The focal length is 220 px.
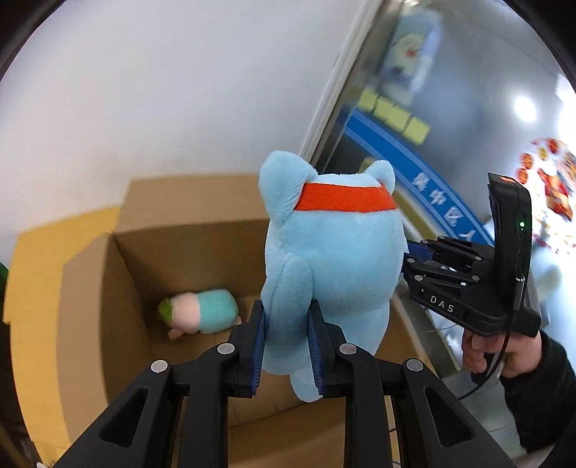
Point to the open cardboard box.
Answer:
(90, 288)

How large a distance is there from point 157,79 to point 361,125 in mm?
717

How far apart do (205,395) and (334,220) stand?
89mm

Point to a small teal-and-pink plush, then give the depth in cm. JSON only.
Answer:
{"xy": [200, 311], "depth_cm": 44.9}

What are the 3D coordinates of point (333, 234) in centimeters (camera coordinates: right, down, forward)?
(2.2, -0.5, 10.3)

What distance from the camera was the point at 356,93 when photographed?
677 mm

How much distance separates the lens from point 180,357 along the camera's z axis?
42.4 cm

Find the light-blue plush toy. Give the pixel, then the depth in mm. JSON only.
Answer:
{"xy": [335, 266], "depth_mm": 106}

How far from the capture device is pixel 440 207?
1.859 feet

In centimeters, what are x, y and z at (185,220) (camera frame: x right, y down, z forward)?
(-15.9, -4.0, 32.4)

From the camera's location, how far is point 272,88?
0.59m

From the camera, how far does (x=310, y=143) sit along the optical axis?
836 millimetres

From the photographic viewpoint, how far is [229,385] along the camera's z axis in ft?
0.21

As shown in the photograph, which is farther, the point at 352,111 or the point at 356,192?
the point at 352,111

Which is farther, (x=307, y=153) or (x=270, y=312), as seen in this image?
(x=307, y=153)

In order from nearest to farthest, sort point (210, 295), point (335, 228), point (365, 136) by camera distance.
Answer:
1. point (335, 228)
2. point (210, 295)
3. point (365, 136)

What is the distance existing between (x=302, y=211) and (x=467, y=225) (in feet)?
2.18

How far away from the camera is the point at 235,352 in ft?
0.24

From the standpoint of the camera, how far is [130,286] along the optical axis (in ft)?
1.15

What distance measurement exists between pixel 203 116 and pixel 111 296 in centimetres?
57.6
